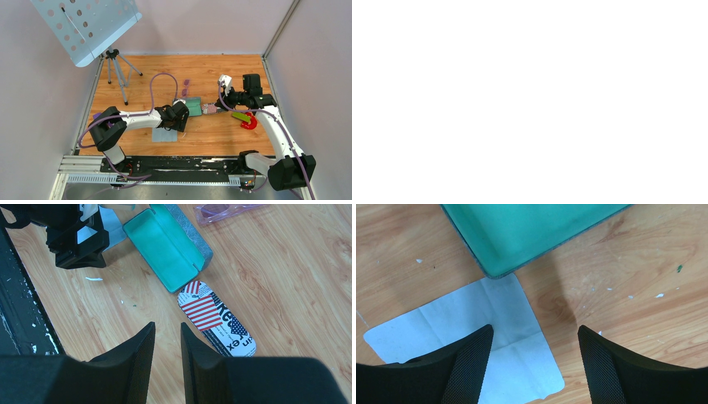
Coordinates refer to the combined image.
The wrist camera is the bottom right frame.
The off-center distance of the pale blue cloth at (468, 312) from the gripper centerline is 5.4 centimeters to the left.
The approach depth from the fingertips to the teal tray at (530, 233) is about 3.8 centimeters.
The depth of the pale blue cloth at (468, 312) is 14.6 centimeters.
